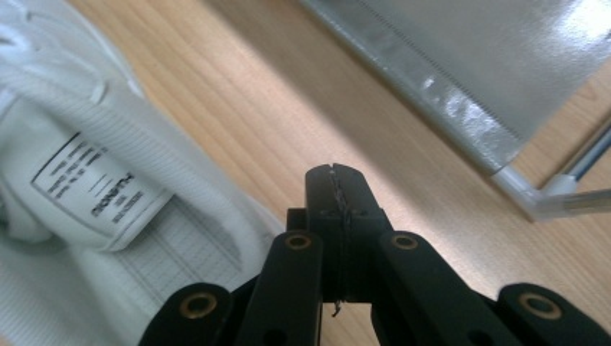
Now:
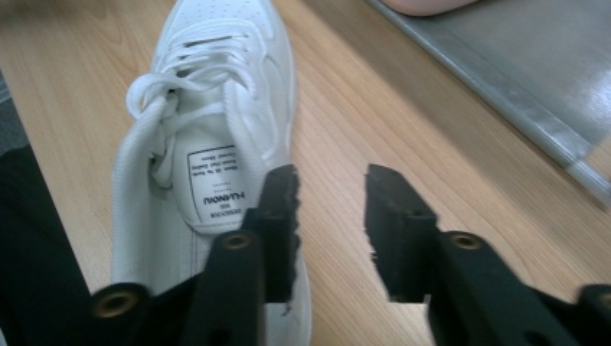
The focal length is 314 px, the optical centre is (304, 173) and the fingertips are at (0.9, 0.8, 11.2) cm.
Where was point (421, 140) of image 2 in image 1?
[324, 153]
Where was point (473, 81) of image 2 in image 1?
[384, 67]
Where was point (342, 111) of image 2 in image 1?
[225, 123]
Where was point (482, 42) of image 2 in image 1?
[396, 10]
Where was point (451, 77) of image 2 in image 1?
[360, 62]
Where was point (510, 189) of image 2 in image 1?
[428, 207]
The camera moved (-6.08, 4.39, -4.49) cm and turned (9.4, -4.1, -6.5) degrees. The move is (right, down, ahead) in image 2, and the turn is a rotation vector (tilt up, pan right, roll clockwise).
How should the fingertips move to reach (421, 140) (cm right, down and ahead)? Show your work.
In image 1: (324, 153)
Lens distortion: small
Corrected for the turn = (324, 153) rotated by (-9.4, 4.1, 6.5) degrees = (346, 208)
Parallax in x = 346 - 421 = -75 px
Pixels from centre = 346 - 304 = 42 px
Depth = (focal length * move right - pixels from centre * move ahead) / parallax = (314 * (-6.08) - 42 * (-4.49)) / (-75) = (-1909.12 - (-188.58)) / (-75) = -1720.54 / (-75) = 22.9 cm
Right of the camera = (x - centre x) * depth / focal length = (421 - 304) * 22.9 / 314 = 8.5 cm
Down from the camera = (y - centre y) * depth / focal length = (140 - 173) * 22.9 / 314 = -2.4 cm
From the fingertips = (right, down, depth) - fingertips = (8.5, -2.4, 22.9) - (0.9, 0.8, 11.2) = (7.6, -3.2, 11.7) cm
Between the fingers? no
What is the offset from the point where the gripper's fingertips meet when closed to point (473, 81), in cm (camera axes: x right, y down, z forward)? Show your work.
In image 1: (384, 67)
Lens distortion: small
Corrected for the turn = (384, 67) rotated by (-9.4, 4.1, 6.5) degrees = (413, 131)
Parallax in x = 413 - 473 = -60 px
Pixels from centre = 413 - 304 = 109 px
Depth = (focal length * move right - pixels from centre * move ahead) / parallax = (314 * (-6.08) - 109 * (-4.49)) / (-60) = (-1909.12 - (-489.41)) / (-60) = -1419.71 / (-60) = 23.7 cm
Right of the camera ~ 12.9 cm
Down from the camera ~ -7.0 cm
From the fingertips = (right, down, depth) - fingertips = (12.9, -7.0, 23.7) - (0.9, 0.8, 11.2) = (12.0, -7.8, 12.5) cm
Between the fingers? no
